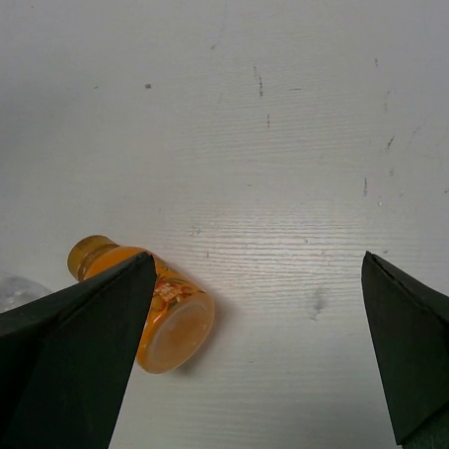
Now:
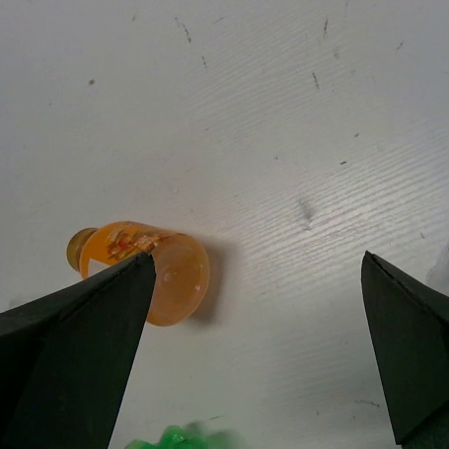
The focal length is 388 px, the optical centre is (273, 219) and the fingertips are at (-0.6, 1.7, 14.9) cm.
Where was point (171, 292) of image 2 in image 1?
[169, 342]
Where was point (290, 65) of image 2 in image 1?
[347, 162]
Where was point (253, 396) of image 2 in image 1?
out of view
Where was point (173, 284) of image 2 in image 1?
[174, 334]
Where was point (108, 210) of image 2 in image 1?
[120, 221]
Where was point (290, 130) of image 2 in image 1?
[328, 221]
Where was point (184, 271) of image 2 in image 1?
[188, 325]
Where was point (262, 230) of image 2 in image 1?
[271, 302]
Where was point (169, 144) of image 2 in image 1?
[206, 182]
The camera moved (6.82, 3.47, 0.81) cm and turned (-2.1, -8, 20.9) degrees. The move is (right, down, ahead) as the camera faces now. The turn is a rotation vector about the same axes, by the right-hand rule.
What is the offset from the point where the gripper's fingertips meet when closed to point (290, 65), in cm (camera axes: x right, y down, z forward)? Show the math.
Same point in image 1: (347, 162)
Lens distortion: small
With the camera's turn undone = (347, 162) rotated by (2.1, 8, -20.9) degrees = (375, 112)
Shift in x = 375 - 290 = 85 px
Pixels from centre = 375 - 273 = 102 px
Depth = (focal length · move right - pixels from centre · move ahead) / shift = (388 · 6.82 - 102 · 0.81) / 85 = (2646.16 - 82.62) / 85 = 2563.54 / 85 = 30.2 cm
Right of the camera = (x - centre x) · depth / focal length = (290 - 273) · 30.2 / 388 = 1.3 cm
Down from the camera = (y - centre y) · depth / focal length = (65 - 219) · 30.2 / 388 = -12.0 cm
Offset = (right, down, depth) - fingertips = (1.3, -12.0, 30.2) - (-0.6, 1.7, 14.9) = (1.9, -13.7, 15.3) cm
Between the fingers? no
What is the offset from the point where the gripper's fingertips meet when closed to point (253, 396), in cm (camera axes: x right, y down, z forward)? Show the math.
Same point in image 1: out of view, so can't triangulate
Estimated depth ≈ 27.6 cm
Right of the camera = (x - centre x) · depth / focal length = (253 - 273) · 27.6 / 388 = -1.4 cm
Down from the camera = (y - centre y) · depth / focal length = (396 - 219) · 27.6 / 388 = 12.6 cm
Offset = (right, down, depth) - fingertips = (-1.4, 12.6, 27.6) - (-0.6, 1.7, 14.9) = (-0.8, 10.9, 12.7) cm
Between the fingers? no
